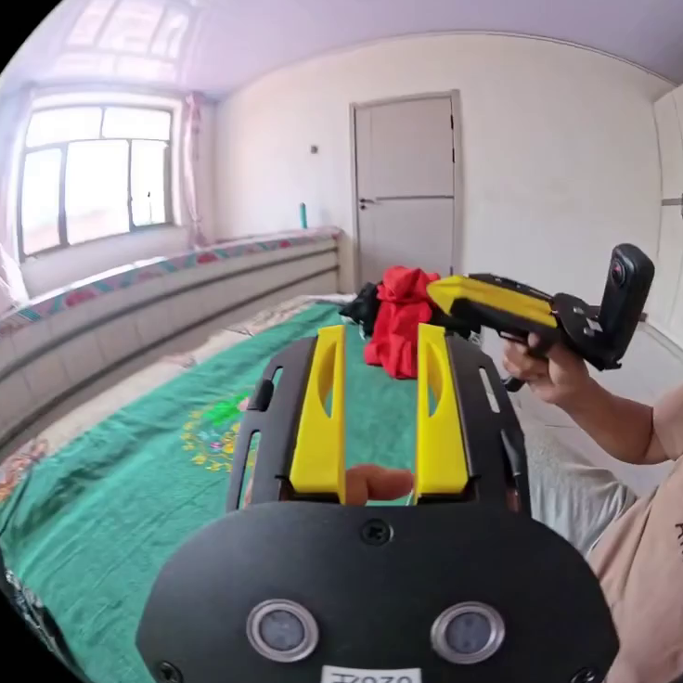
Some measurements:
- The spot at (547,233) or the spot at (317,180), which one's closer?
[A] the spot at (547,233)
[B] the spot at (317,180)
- [A]
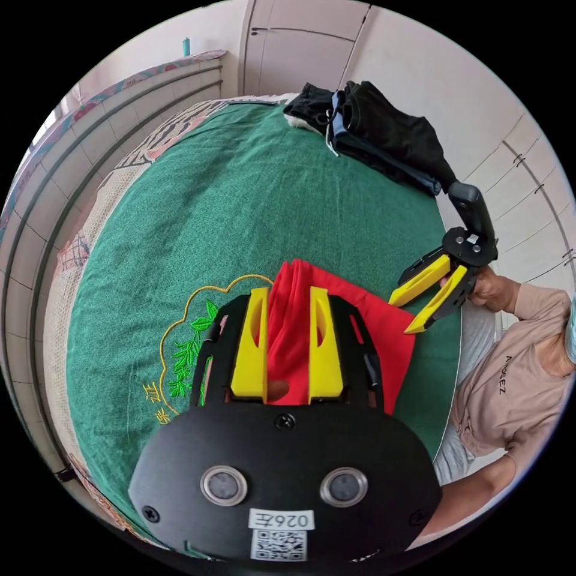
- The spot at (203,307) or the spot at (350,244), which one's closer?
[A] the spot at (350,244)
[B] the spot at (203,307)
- [B]
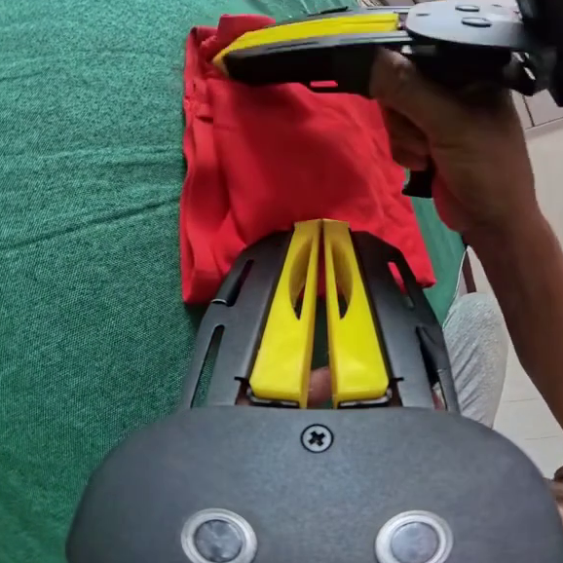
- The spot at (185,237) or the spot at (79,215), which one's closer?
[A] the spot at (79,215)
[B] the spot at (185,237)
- [A]
